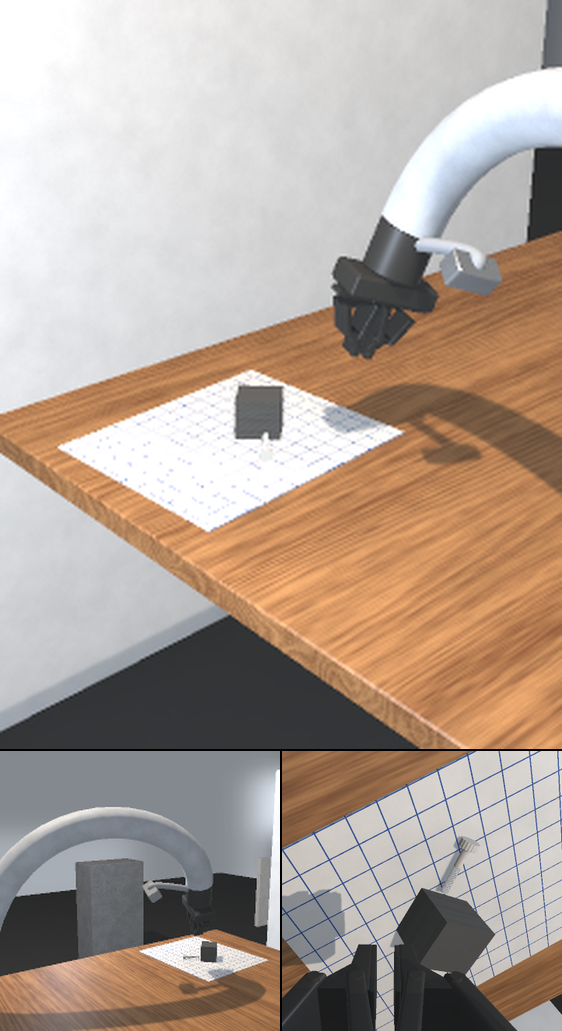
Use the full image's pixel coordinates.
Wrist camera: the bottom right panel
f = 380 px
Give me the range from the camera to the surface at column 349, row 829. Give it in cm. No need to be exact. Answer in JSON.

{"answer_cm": 24}

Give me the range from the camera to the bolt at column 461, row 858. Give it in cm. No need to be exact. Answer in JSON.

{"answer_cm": 27}

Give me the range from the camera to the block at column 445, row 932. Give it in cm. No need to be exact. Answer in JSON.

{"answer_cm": 26}

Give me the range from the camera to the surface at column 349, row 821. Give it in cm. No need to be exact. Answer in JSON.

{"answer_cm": 23}

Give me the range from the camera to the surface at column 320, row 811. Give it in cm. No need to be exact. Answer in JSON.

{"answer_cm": 22}

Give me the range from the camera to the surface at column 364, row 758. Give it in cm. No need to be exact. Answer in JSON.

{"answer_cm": 22}

